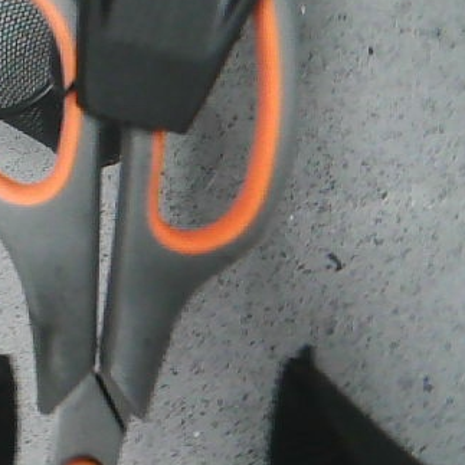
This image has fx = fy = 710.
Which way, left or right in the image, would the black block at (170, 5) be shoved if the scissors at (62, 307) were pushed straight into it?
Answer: Right
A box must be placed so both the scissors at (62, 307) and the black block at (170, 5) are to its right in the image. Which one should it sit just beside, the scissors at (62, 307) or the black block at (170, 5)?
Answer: The scissors
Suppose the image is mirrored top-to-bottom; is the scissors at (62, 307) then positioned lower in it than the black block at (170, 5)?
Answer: No
